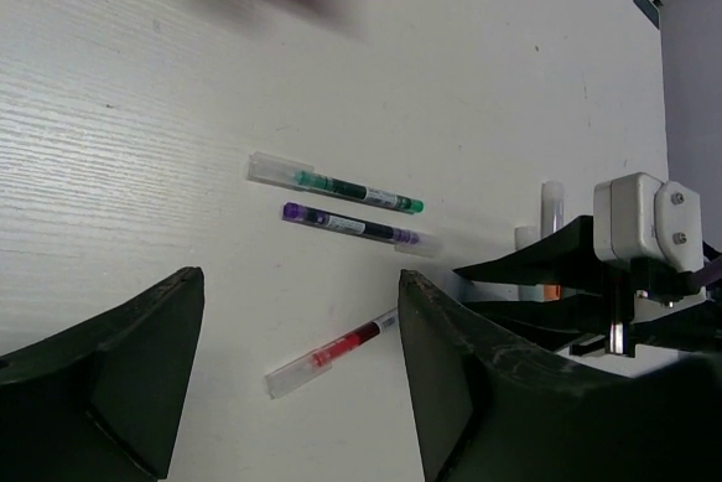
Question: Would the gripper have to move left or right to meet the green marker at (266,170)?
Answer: left

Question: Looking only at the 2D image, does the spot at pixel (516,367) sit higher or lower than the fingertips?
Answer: lower

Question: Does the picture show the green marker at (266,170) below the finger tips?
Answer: no

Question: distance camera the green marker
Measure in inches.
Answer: 11.0 inches

